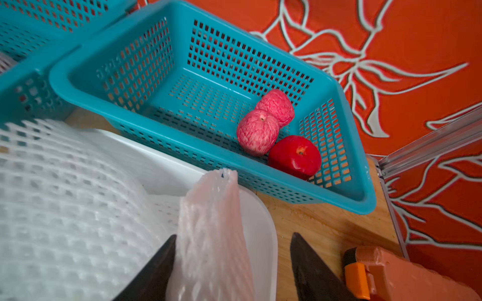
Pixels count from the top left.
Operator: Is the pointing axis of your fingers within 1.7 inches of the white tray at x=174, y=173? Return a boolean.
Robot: false
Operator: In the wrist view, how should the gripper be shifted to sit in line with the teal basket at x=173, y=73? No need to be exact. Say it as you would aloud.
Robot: left by five inches / up by two inches
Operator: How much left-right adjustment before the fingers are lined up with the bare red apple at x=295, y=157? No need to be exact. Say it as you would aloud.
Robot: right by three inches
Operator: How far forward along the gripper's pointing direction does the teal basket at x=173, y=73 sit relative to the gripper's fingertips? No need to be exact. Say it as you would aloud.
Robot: twelve inches
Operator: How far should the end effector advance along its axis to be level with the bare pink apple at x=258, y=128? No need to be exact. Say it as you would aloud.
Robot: seven inches
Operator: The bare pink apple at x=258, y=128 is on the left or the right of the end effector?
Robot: right
